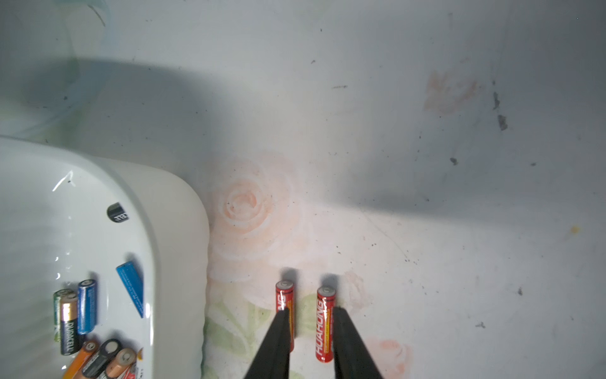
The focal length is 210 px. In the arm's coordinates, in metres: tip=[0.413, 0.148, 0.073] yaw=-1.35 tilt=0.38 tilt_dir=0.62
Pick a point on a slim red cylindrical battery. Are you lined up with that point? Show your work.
Slim red cylindrical battery: pixel (327, 294)
Where the gripper would land: (317, 258)
Error right in the picture ≈ 0.008 m
Error up in the picture ≈ -0.019 m
Picture right, in the arm's axes = (cos(yaw), sin(yaw)) = (cos(-1.35), sin(-1.35)) = (0.219, -0.976)
Picture up, in the arm's axes = (-sin(yaw), cos(yaw)) = (0.976, 0.219)
Move = error right * picture right + error up * picture up = 0.008 * (0.219, -0.976) + (-0.019) * (0.976, 0.219) = (-0.017, -0.012) m
Target = tip + move = (0.413, 0.148) + (-0.017, -0.012) = (0.396, 0.136) m
Distance to move = sqrt((-0.017)^2 + (-0.012)^2) = 0.021 m
Lined up (within 0.02 m)? 0.021 >= 0.02, so no
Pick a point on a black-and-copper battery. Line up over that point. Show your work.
Black-and-copper battery: pixel (68, 303)
Where the gripper would land: (317, 258)
Error right in the picture ≈ -0.209 m
Error up in the picture ≈ -0.046 m
Picture right, in the arm's axes = (cos(yaw), sin(yaw)) = (cos(-1.35), sin(-1.35)) = (0.219, -0.976)
Picture up, in the arm's axes = (-sin(yaw), cos(yaw)) = (0.976, 0.219)
Move = error right * picture right + error up * picture up = -0.209 * (0.219, -0.976) + (-0.046) * (0.976, 0.219) = (-0.091, 0.194) m
Target = tip + move = (0.413, 0.148) + (-0.091, 0.194) = (0.322, 0.342) m
Distance to move = sqrt((-0.091)^2 + 0.194^2) = 0.214 m
Lined up before the move (within 0.02 m)? 0.214 >= 0.02, so no
